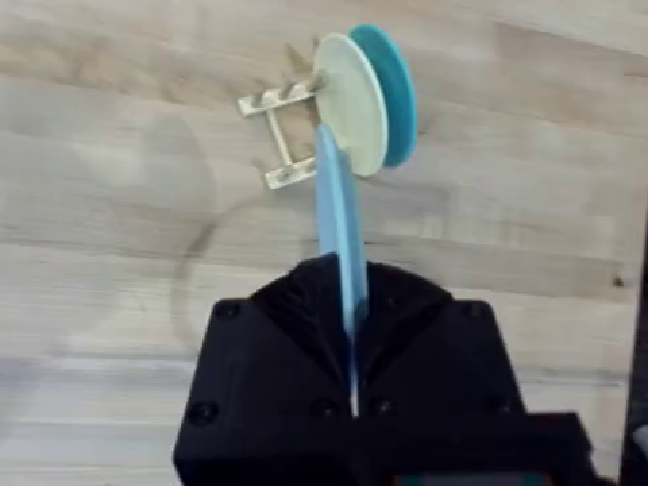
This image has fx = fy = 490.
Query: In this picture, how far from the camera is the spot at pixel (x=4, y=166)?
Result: 41.2 cm from the camera.
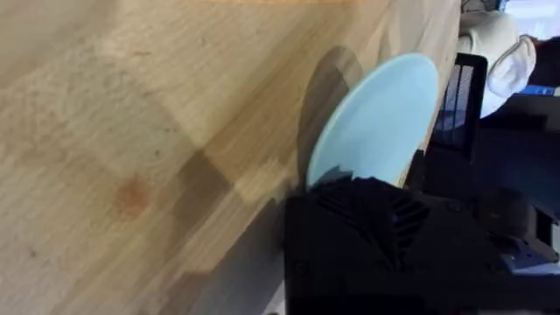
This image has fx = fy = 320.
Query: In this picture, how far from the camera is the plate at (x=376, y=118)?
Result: 18.5 cm from the camera.
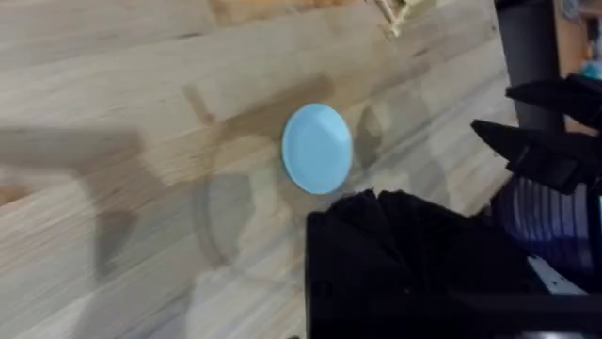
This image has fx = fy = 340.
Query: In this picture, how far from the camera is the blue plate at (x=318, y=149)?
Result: 43.8 cm from the camera.
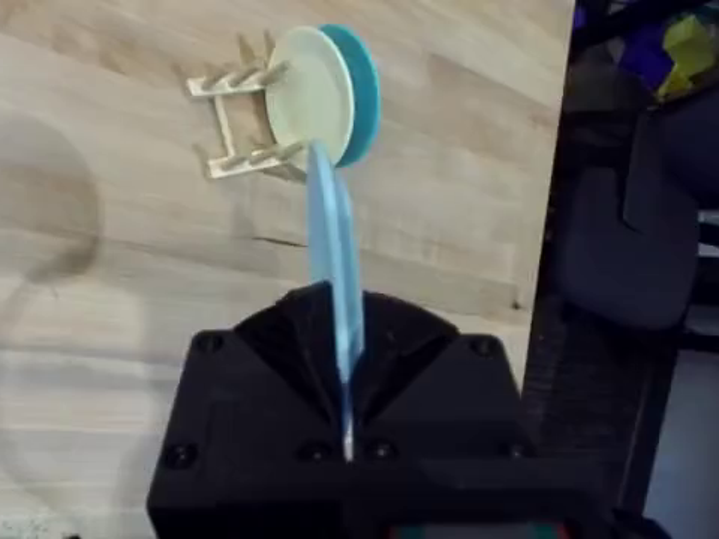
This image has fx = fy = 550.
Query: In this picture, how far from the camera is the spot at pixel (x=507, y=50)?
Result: 65.5 cm from the camera.
